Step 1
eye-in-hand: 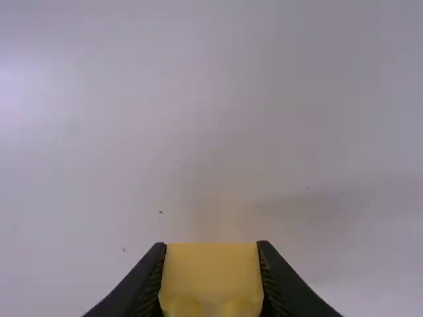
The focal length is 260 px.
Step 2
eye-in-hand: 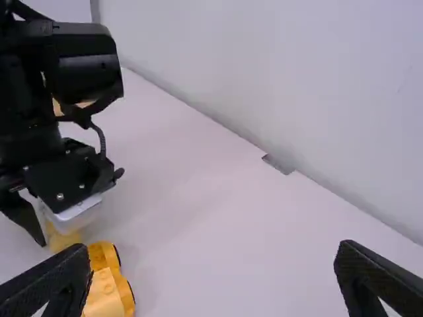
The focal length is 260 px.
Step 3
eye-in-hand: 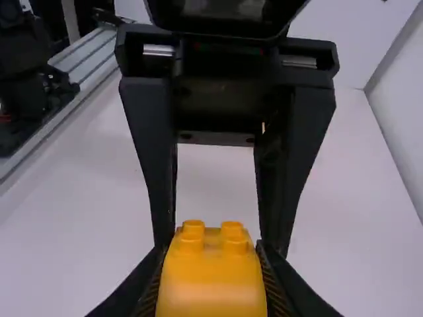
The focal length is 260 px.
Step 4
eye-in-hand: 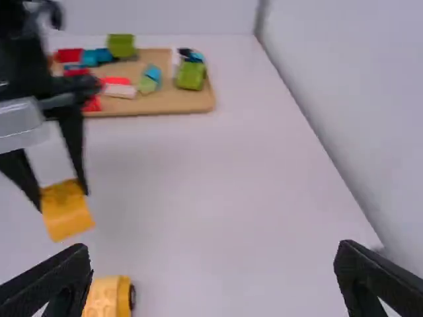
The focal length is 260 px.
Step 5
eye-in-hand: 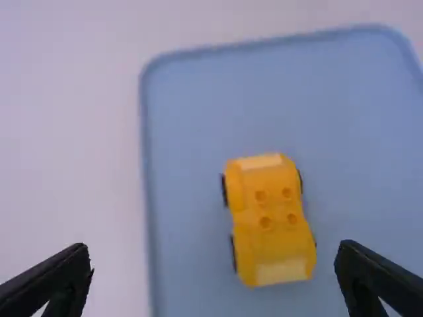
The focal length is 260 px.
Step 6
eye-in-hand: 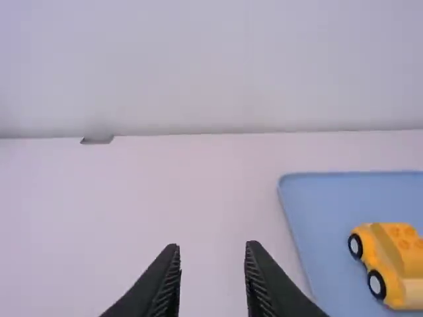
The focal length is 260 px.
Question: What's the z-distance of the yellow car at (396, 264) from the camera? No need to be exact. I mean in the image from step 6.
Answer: 26 cm

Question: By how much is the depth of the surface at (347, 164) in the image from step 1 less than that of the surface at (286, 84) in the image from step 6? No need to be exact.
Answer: 43 cm

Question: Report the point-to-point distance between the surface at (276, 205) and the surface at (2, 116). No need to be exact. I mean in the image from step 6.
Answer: 61 cm

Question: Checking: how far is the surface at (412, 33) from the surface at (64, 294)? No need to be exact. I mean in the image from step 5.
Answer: 33 cm

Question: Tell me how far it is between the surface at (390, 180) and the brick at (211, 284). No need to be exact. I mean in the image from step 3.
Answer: 57 cm

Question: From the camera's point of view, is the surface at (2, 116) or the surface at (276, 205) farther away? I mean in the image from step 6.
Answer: the surface at (2, 116)

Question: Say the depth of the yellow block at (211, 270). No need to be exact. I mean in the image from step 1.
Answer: 8 cm

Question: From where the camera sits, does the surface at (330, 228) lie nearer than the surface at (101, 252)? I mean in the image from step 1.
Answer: yep

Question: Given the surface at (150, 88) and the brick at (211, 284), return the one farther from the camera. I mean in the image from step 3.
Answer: the surface at (150, 88)

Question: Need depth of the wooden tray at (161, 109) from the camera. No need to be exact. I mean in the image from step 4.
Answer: 53 cm

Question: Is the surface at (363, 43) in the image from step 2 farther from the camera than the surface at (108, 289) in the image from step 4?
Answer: yep

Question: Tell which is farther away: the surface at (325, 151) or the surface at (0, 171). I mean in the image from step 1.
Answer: the surface at (0, 171)

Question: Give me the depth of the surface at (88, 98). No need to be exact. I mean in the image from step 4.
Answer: 21 cm

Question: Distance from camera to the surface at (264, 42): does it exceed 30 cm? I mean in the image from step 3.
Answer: nope

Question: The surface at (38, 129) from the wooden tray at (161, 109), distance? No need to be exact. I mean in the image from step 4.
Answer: 40 cm

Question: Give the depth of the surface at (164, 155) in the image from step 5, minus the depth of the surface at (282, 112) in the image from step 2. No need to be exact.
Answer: -29 cm

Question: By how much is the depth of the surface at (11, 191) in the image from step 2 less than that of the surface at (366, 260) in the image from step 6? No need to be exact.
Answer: 5 cm

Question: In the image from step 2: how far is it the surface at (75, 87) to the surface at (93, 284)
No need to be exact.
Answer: 18 cm

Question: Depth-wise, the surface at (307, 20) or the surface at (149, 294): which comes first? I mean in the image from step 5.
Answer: the surface at (149, 294)

